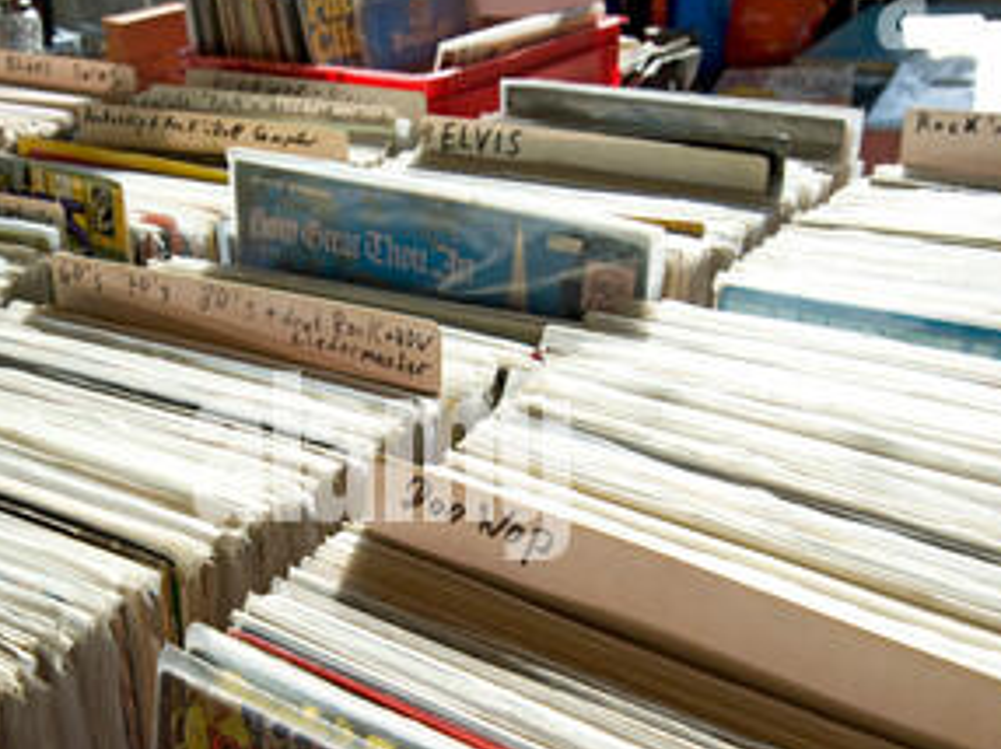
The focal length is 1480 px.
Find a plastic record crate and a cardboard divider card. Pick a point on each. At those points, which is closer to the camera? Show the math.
Plastic record crate: at (467, 78), depth ≈ 112.8 cm
Cardboard divider card: at (733, 624), depth ≈ 57.6 cm
Depths: 57.6 < 112.8
Closer: cardboard divider card
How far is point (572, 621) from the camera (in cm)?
61.5
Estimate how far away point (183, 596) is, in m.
0.65
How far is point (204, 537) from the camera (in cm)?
66.1
